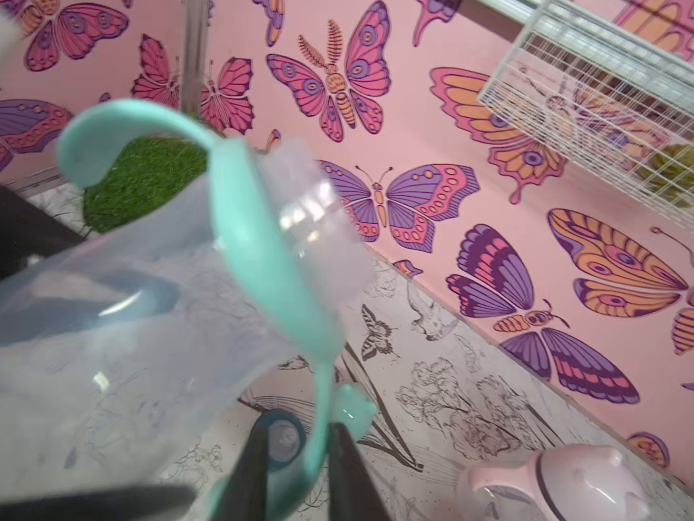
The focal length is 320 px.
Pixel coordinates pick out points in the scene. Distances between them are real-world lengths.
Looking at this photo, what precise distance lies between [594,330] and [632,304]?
0.066 meters

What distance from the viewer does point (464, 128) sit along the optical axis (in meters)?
0.522

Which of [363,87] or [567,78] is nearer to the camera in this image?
[567,78]

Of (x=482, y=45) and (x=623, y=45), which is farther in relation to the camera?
(x=482, y=45)

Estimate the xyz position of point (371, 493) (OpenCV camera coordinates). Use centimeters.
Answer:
(0.5, 4.6, 7.0)

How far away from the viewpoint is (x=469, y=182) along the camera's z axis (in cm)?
55.5

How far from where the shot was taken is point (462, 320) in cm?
66.6

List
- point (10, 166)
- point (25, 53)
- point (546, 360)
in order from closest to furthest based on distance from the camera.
1. point (25, 53)
2. point (10, 166)
3. point (546, 360)

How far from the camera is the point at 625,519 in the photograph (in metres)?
0.305

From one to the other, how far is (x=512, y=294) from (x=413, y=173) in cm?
26.4

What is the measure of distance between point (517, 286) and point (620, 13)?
1.172 feet

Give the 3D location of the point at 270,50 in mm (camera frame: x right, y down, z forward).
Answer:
(-143, -359, 576)

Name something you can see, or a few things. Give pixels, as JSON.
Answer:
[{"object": "clear plastic bottle", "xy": [69, 353]}]

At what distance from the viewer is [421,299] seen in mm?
631

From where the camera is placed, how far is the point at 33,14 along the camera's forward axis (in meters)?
0.369

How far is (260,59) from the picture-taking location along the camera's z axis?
591 mm

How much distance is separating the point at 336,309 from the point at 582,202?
21.18 inches

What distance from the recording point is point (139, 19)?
0.500 m
